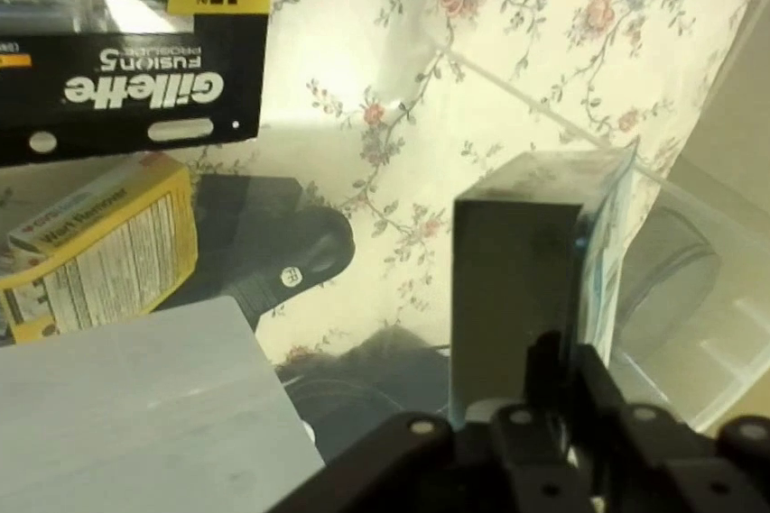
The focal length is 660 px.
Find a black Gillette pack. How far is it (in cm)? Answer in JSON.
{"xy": [157, 96], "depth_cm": 30.3}
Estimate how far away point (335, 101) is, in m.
0.38
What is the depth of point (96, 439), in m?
0.23
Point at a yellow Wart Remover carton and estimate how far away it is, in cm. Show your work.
Location: (103, 248)
Edges: (5, 319), (192, 199)
Size in pixels = √((192 - 5)² + (319 - 199)²) = 222 px
Real size ≈ 10.9 cm
Distance = focal length · real size / size in pixels = 660 · 10.9 / 222 = 32.4 cm
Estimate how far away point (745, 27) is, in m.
0.58
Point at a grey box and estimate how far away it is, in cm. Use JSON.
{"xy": [509, 277], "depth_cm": 14.1}
